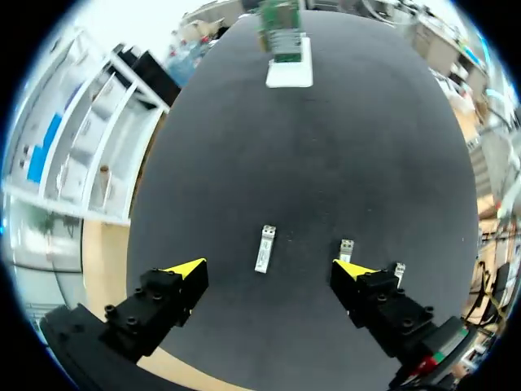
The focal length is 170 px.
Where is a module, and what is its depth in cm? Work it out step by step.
Position in the image: (264, 248)
Endpoints: (260, 272), (270, 225)
Size in the image = sqrt((270 - 260)^2 + (272 - 225)^2) = 48 px
Real size ≈ 5.7 cm
Distance from the camera = focal length * real size / size in the image = 170 * 5.7 / 48 = 20.2 cm
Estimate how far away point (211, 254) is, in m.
0.207
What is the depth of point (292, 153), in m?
0.221
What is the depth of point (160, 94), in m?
1.204
